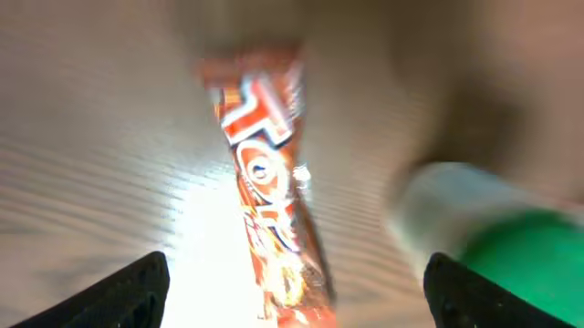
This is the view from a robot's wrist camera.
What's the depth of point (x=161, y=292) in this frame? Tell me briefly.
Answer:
Roughly 0.096 m from the viewpoint.
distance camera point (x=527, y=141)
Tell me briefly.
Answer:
0.196 m, roughly.
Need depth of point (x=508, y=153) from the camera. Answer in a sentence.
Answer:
The camera is 0.197 m from point (x=508, y=153).
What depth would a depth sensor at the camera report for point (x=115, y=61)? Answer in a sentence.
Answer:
It's 0.156 m away.
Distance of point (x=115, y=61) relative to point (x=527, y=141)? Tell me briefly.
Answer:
Best guess: 0.257 m.
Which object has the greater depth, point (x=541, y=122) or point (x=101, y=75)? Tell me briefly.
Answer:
Farther: point (x=541, y=122)
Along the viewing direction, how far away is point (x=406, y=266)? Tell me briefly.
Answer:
Estimated at 0.220 m.
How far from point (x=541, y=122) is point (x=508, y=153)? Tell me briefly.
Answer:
Best guess: 0.028 m.
